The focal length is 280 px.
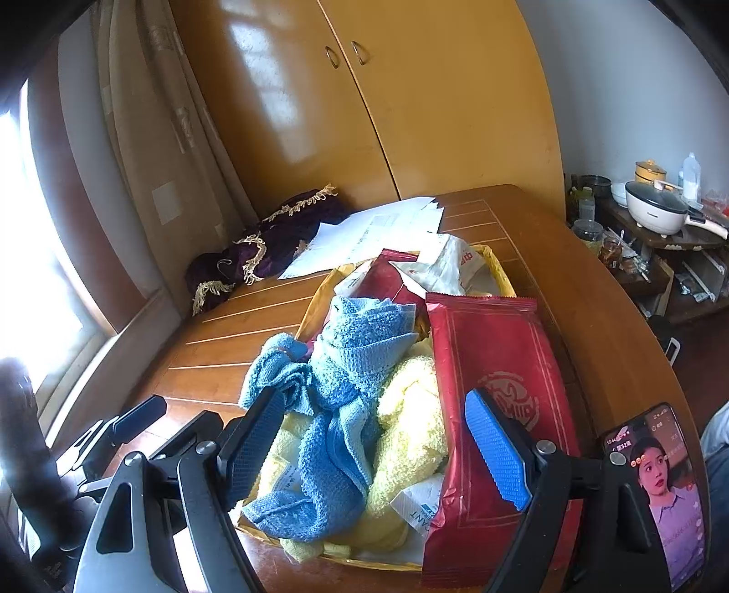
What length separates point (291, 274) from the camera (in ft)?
1.664

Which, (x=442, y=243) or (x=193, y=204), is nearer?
(x=442, y=243)

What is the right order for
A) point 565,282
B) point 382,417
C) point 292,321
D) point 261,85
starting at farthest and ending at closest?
point 261,85
point 292,321
point 565,282
point 382,417

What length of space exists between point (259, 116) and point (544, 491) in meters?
0.812

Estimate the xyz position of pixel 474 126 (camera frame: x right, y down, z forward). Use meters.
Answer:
(0.229, -0.419, 0.496)

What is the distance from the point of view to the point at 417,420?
14.7 cm

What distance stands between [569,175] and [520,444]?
4.473 feet

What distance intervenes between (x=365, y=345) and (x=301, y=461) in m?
0.075

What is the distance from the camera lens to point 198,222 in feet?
1.783

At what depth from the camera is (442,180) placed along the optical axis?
0.596 meters

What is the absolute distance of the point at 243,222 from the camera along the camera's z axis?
719 millimetres

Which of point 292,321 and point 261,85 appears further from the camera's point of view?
point 261,85

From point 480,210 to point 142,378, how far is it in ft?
2.408

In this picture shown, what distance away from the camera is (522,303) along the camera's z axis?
18.3 centimetres

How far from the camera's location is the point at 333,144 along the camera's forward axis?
586 mm

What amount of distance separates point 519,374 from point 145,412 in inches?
10.27

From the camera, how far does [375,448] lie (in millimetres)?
154

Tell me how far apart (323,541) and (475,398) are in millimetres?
120

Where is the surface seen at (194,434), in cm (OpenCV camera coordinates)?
(-9.5, 6.4, 11.9)

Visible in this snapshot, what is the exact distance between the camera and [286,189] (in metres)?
0.675

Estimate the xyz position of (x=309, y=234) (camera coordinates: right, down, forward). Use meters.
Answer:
(-0.143, -0.182, 0.614)

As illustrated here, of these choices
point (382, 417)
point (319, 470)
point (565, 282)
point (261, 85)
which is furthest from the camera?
point (261, 85)

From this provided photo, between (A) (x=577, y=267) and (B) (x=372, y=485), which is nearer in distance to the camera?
(B) (x=372, y=485)
